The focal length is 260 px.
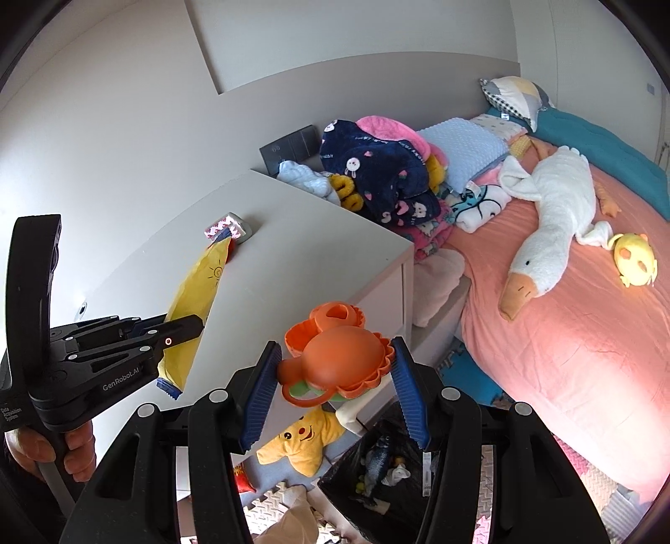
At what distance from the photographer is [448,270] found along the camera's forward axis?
1.927 ft

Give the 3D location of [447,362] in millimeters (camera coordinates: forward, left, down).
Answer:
(894, -437, 316)

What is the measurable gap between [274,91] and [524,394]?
1156 millimetres

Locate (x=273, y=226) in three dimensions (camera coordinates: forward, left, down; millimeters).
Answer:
(381, 94, -84)

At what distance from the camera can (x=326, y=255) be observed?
0.313 metres

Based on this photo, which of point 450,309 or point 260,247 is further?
point 450,309

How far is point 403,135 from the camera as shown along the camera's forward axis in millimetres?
538

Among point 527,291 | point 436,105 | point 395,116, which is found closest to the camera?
point 527,291

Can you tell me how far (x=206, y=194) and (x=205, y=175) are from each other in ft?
0.160

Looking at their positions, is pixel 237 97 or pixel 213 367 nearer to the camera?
pixel 213 367

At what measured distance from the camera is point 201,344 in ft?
0.875

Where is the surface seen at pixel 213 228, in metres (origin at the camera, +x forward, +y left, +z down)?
(0.377, 0.197, -0.085)

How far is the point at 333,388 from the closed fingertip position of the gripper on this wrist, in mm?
33

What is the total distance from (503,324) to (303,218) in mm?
570

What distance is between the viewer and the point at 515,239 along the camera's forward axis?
1.934 ft

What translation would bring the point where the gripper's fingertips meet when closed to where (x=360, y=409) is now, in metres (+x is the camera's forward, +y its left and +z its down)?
(0.361, -0.053, 0.233)

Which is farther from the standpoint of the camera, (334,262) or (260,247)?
(260,247)

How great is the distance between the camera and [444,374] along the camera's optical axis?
867 millimetres

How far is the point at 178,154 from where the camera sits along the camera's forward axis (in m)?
0.454

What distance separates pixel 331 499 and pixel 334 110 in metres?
1.096

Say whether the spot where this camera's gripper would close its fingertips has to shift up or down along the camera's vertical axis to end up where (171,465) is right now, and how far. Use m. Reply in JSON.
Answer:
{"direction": "down", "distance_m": 0.024}

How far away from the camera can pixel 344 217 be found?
0.354 meters

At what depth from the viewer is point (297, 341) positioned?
121 millimetres

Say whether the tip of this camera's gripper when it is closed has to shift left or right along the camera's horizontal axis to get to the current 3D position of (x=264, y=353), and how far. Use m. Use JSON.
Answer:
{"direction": "left", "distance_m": 0.031}

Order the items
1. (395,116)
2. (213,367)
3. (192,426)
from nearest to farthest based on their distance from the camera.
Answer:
(192,426), (213,367), (395,116)

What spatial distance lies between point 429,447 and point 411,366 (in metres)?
0.036

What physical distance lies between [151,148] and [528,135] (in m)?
1.693
